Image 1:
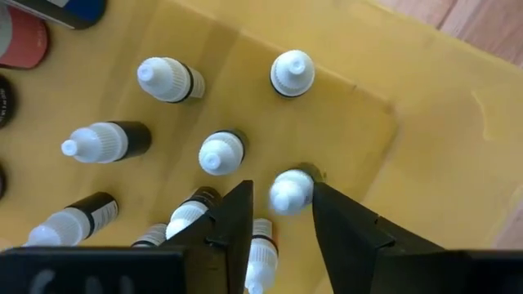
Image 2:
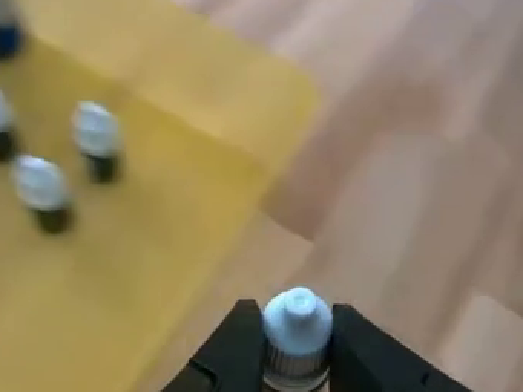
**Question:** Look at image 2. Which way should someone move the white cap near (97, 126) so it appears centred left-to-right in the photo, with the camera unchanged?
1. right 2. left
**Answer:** 1

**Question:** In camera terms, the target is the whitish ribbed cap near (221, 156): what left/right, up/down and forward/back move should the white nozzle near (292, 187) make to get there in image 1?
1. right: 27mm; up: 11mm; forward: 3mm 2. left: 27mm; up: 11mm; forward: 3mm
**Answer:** 2

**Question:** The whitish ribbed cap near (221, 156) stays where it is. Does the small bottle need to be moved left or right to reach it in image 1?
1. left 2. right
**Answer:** 2

